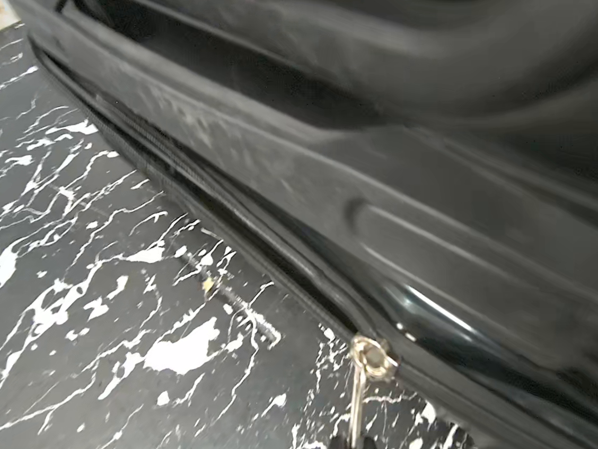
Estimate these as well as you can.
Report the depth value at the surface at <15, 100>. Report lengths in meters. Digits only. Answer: 0.390
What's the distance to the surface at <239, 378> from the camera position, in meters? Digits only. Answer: 0.199
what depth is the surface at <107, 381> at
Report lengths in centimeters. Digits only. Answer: 21.3
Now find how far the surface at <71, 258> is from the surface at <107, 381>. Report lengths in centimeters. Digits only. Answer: 9.3
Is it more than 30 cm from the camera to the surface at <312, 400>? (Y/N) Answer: N
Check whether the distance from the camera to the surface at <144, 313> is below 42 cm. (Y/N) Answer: Y
